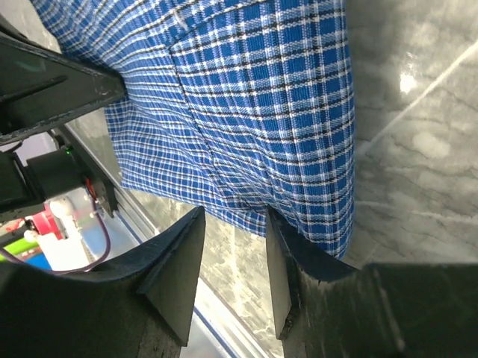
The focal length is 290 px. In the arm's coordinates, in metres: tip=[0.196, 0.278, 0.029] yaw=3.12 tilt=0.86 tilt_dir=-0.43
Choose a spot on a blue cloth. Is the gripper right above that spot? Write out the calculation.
Blue cloth: pixel (233, 123)
Going straight down, the gripper lands at: (249, 205)
Gap right in the picture: about 0.007 m (as if seen from straight overhead; perspective puts the point's pixel left of the landing spot)
Gap up in the picture: about 0.052 m
Picture right, in the arm's axes = (cos(yaw), sin(yaw)) = (cos(3.12), sin(3.12)) = (-1.000, 0.022)
Picture up, in the arm's axes = (-sin(yaw), cos(yaw)) = (-0.022, -1.000)
Move = gap right * picture right + gap up * picture up = 0.007 * (-1.000, 0.022) + 0.052 * (-0.022, -1.000) = (-0.008, -0.052) m
New position = tip + move = (0.196, 0.278) + (-0.008, -0.052) = (0.188, 0.226) m
Length of the move = sqrt((-0.008)^2 + (-0.052)^2) = 0.053 m
Lined up (within 0.02 m)? 0.053 >= 0.02, so no
